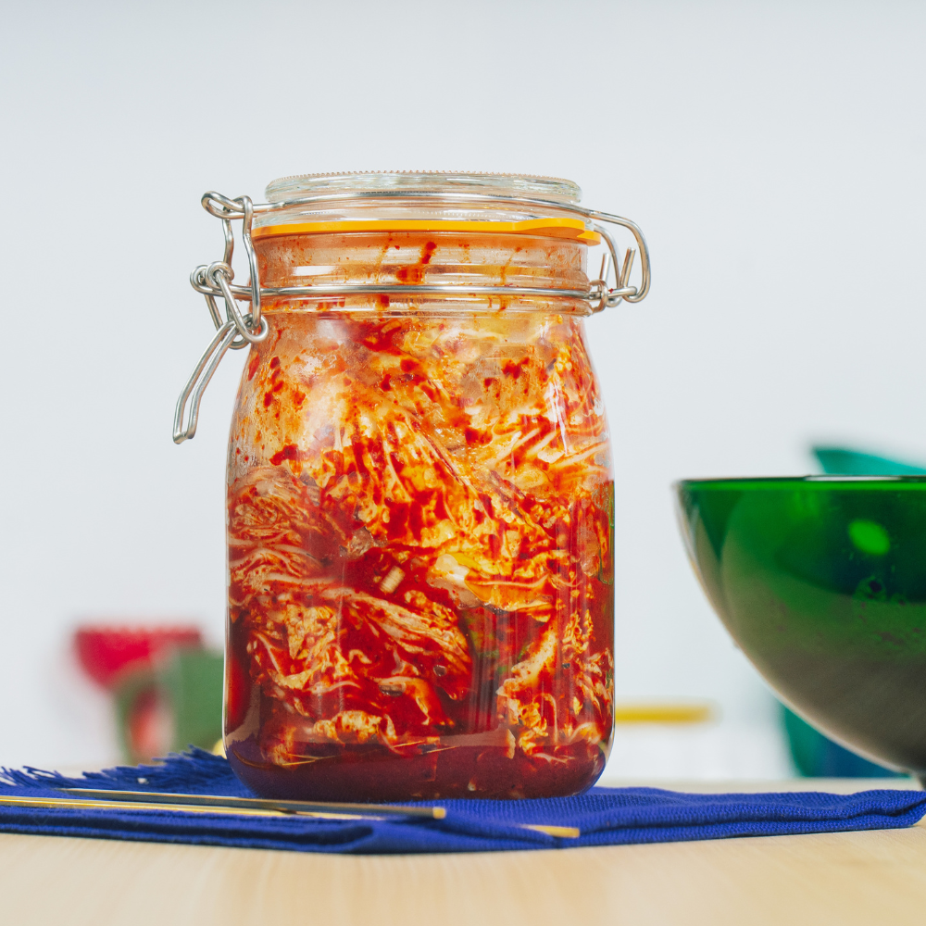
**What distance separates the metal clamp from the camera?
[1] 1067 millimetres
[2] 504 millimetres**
2

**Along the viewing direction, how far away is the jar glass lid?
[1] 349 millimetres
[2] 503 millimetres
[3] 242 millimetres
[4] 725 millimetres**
2

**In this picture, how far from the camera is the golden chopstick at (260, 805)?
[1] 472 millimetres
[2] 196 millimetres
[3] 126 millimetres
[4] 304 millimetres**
1

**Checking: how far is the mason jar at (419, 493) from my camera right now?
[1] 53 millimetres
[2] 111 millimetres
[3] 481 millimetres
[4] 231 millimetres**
3

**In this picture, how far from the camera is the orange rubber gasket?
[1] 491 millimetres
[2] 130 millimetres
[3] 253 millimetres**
1

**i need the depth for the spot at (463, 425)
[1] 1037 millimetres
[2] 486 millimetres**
2

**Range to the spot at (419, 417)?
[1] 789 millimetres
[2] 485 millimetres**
2

